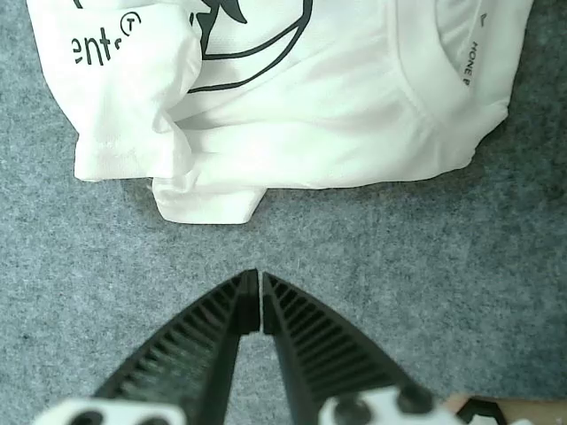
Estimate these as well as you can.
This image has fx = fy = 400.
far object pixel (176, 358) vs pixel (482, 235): pixel (482, 235)
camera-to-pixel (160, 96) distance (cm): 18.2
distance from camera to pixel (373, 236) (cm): 20.8
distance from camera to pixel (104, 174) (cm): 19.3
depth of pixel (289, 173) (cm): 19.5
